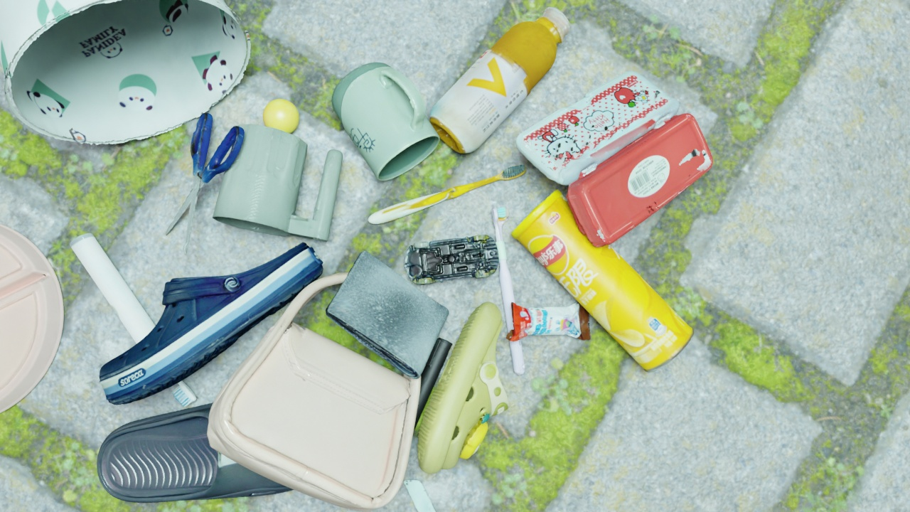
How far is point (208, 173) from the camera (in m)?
0.700
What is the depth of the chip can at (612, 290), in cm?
71.0
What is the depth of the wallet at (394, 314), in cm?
68.8
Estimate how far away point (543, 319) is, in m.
0.708
